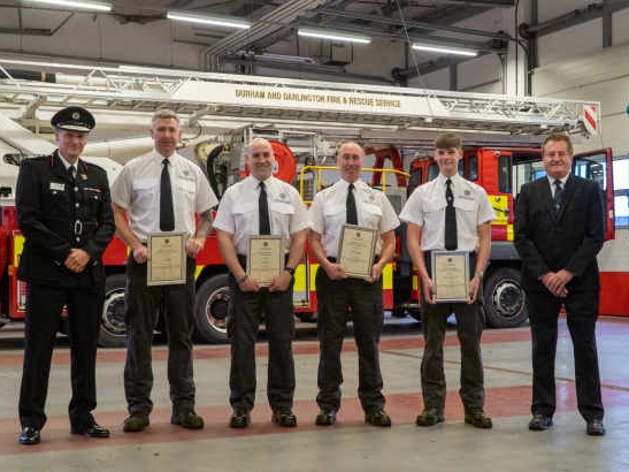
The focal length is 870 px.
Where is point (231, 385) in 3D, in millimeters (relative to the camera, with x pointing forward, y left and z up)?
(5970, 565, -1018)

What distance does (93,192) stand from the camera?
5.62m

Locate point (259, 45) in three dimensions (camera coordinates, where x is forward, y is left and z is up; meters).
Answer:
(24.96, 1.58, 5.45)

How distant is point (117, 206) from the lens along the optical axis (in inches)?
239

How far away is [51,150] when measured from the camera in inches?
469

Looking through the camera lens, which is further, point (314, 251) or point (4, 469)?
point (314, 251)

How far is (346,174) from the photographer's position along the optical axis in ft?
20.2

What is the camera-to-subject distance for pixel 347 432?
5.73 meters

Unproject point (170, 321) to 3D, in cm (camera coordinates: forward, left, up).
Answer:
(591, 97, -58)

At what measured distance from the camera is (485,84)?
2393 cm

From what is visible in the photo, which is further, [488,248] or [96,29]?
[96,29]

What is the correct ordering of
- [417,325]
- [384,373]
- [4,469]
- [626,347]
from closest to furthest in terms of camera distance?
[4,469] < [384,373] < [626,347] < [417,325]

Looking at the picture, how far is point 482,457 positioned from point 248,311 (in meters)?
1.89

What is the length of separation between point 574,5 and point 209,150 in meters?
11.5

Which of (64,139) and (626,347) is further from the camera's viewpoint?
(626,347)

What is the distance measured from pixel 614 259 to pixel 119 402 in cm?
1358

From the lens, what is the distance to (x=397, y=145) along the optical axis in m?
14.2

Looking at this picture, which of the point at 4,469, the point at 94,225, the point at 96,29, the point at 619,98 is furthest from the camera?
the point at 96,29

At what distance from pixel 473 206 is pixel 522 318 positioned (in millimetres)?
8291

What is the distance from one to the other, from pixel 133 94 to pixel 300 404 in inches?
250

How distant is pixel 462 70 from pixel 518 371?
689 inches

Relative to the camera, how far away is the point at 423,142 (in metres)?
14.1

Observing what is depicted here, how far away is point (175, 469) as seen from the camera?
4707mm
